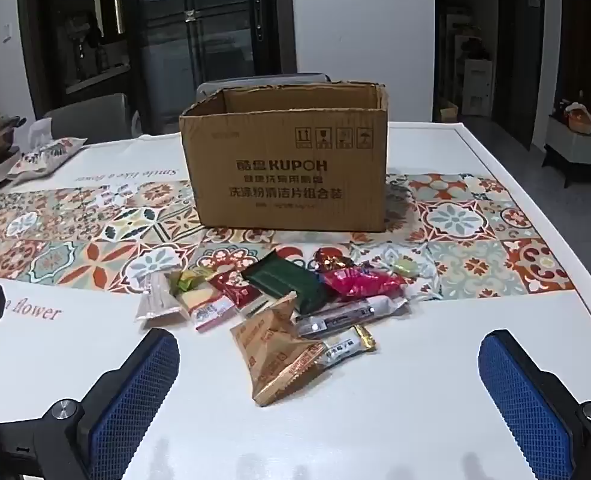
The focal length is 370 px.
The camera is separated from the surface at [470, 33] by 310.2cm.
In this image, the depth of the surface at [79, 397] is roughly 26.6cm.
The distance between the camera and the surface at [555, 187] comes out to 192.0cm.
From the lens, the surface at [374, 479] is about 20.2cm away.
